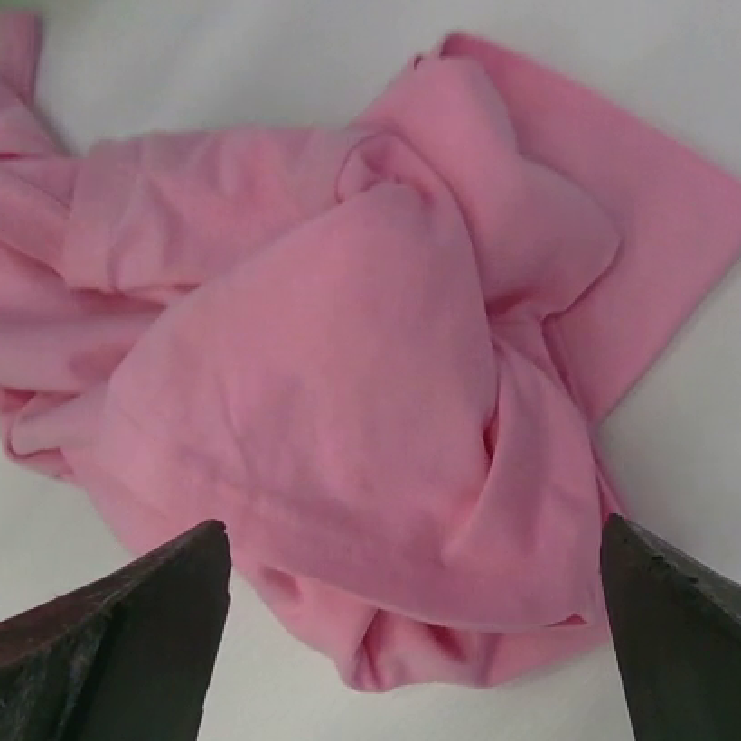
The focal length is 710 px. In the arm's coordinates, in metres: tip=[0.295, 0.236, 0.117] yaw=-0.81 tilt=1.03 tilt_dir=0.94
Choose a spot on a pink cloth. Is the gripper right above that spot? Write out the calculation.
Pink cloth: pixel (353, 342)
Where the gripper would land: (486, 535)
Gap right in the picture: about -0.035 m
Gap up in the picture: about 0.056 m
Picture right, in the arm's axes = (cos(yaw), sin(yaw)) = (cos(-0.81), sin(-0.81)) = (0.689, -0.724)
Picture up, in the arm's axes = (-sin(yaw), cos(yaw)) = (0.724, 0.689)
Move = gap right * picture right + gap up * picture up = -0.035 * (0.689, -0.724) + 0.056 * (0.724, 0.689) = (0.016, 0.064) m
New position = tip + move = (0.295, 0.236) + (0.016, 0.064) = (0.311, 0.300) m
Distance to move = sqrt(0.016^2 + 0.064^2) = 0.066 m
Lined up (within 0.02 m)? 0.066 >= 0.02, so no
